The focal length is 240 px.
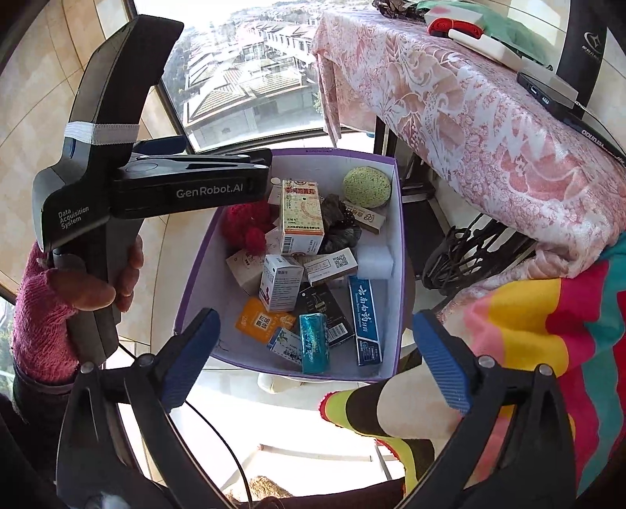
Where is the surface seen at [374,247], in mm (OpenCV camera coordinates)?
(88, 5, 367)

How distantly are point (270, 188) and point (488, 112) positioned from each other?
1.200ft

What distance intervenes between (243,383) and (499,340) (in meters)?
0.783

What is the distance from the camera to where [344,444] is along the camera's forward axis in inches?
21.40

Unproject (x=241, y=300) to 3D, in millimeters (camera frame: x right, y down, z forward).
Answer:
(-109, 81, 330)

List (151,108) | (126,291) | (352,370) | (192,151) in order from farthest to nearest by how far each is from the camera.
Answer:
(192,151)
(151,108)
(352,370)
(126,291)

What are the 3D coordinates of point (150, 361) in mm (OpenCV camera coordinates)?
(-60, 42, 63)

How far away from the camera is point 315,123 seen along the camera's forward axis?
3.592 ft

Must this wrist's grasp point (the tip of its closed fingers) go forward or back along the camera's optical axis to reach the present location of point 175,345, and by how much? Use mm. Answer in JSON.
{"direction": "back", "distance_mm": 55}

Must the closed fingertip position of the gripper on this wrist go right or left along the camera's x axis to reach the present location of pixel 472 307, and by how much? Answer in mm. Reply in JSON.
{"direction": "right", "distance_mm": 90}

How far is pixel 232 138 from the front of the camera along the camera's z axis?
1.097m

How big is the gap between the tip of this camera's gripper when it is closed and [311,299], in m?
0.188

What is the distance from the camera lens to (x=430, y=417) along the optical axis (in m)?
0.090

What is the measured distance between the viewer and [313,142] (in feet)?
3.523

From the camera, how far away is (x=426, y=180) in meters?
0.887

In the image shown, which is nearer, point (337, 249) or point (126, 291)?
point (126, 291)

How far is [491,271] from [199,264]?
420 millimetres

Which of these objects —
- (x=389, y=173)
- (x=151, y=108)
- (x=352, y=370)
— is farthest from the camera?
(x=151, y=108)

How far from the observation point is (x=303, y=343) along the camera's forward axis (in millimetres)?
256

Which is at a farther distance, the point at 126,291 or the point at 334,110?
the point at 334,110

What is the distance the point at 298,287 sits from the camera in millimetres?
312

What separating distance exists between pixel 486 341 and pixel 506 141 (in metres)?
0.128

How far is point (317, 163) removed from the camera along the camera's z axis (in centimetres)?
37.0

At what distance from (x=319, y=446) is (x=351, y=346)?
0.552 meters

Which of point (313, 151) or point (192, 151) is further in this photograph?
point (192, 151)

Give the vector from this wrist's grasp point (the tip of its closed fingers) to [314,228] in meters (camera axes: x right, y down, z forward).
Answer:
(-0.005, -0.056, 0.168)

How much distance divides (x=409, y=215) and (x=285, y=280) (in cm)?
72.9
